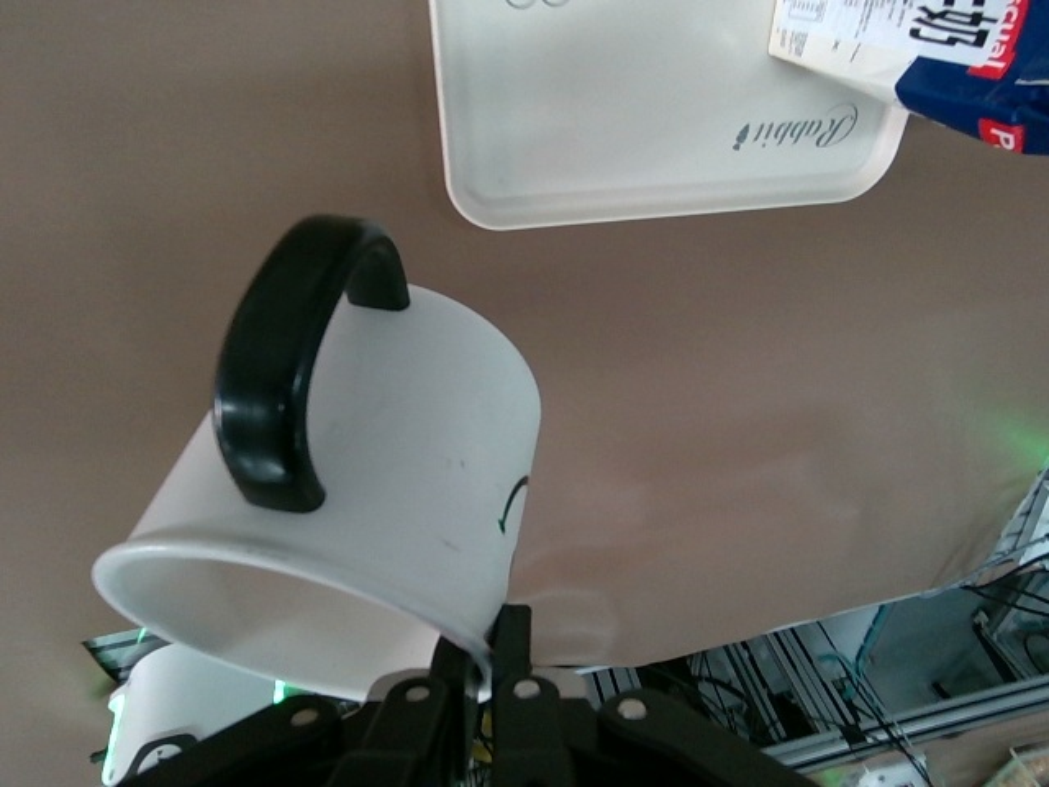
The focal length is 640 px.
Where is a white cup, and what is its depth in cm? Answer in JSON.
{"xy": [372, 540], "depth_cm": 13.0}
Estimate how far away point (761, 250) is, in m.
0.47
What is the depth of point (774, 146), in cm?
41.9
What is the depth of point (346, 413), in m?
0.14
